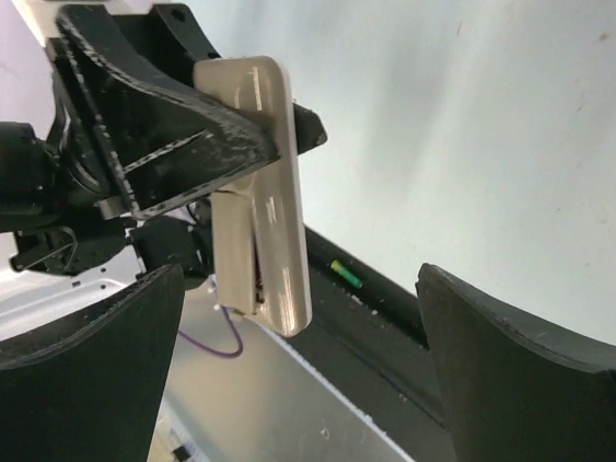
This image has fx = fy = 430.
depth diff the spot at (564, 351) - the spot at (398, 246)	-350 mm
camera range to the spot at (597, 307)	311 mm
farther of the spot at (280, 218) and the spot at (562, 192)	the spot at (562, 192)
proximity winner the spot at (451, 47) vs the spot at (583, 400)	the spot at (583, 400)
